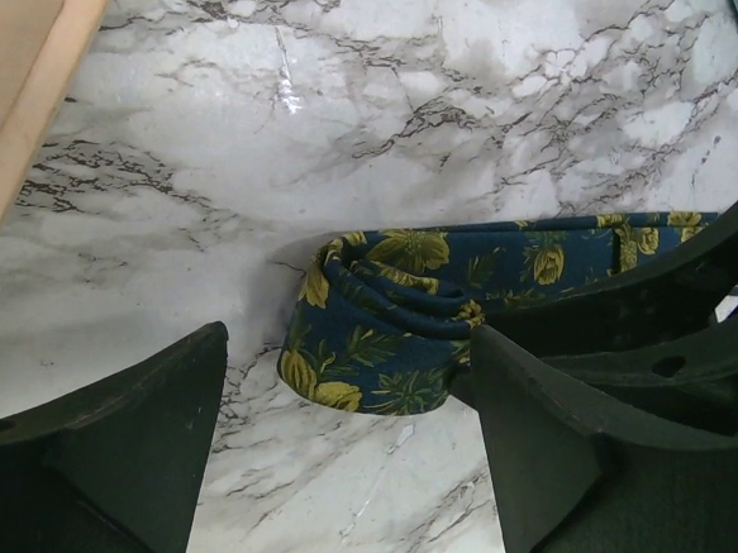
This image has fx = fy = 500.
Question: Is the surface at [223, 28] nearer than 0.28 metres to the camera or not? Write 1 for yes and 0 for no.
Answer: 1

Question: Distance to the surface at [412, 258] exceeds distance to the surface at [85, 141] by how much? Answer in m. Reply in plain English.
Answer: I'd say 0.064 metres.

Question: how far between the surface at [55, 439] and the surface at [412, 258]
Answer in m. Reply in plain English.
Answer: Approximately 0.162 metres.

